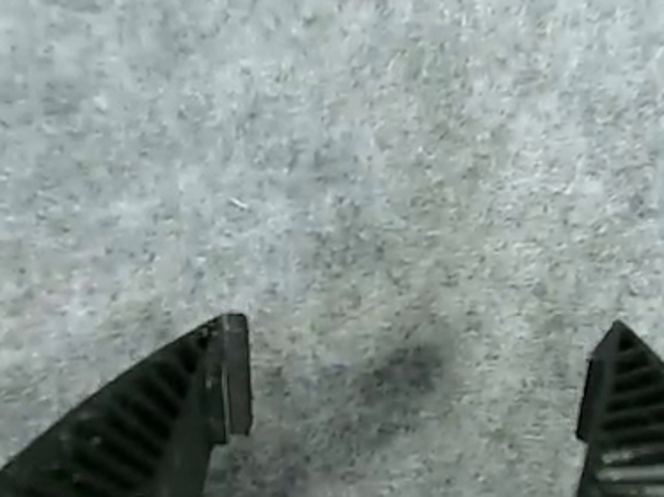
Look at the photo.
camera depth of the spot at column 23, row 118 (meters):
0.121
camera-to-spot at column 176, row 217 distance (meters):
0.129
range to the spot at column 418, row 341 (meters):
0.144
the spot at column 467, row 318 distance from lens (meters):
0.146
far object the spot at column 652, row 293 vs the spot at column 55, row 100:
spot at column 652, row 293
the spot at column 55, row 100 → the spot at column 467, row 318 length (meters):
0.079
